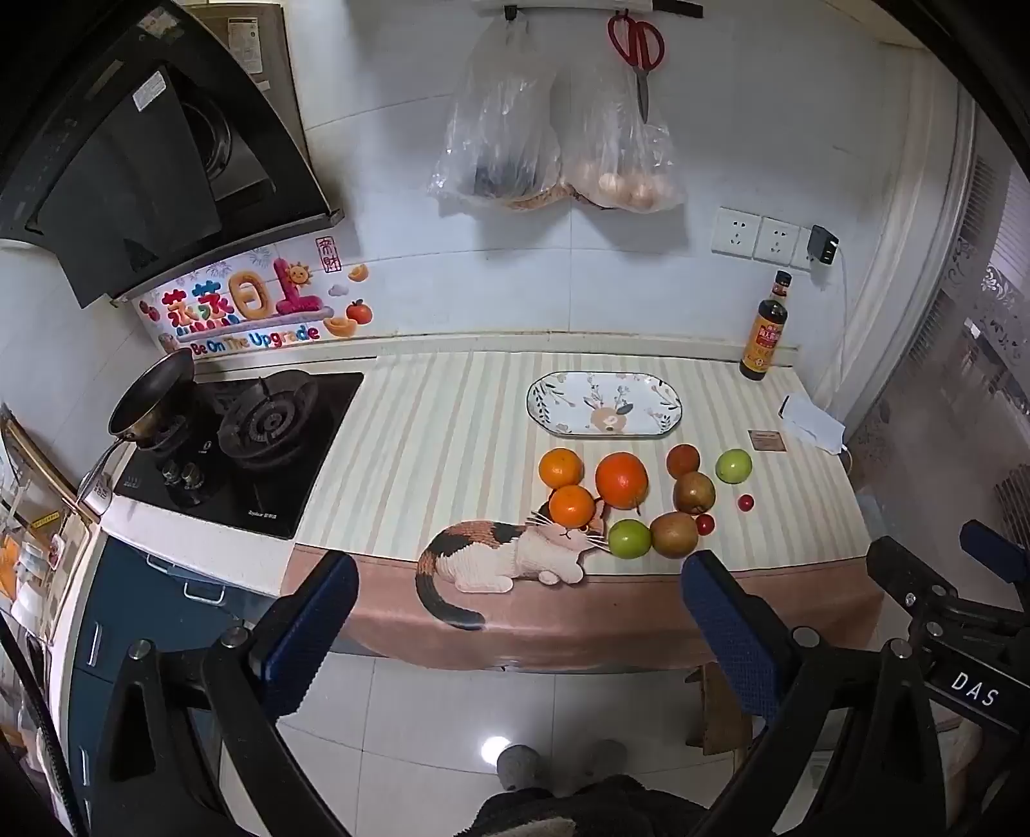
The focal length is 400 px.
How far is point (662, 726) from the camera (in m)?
0.90
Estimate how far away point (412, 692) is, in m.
1.02
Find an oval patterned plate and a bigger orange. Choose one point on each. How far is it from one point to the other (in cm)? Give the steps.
Oval patterned plate: at (638, 405), depth: about 69.1 cm
Bigger orange: at (620, 478), depth: about 53.5 cm
Offset in the image plane: about 13.7 cm
Depth offset = 69.1 - 53.5 = 15.6 cm
Total distance = sqrt(offset in the image plane^2 + depth offset^2) = sqrt(13.7^2 + 15.6^2) = 20.8 cm
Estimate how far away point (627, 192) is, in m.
0.46
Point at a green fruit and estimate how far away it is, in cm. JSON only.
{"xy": [627, 539], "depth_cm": 49.0}
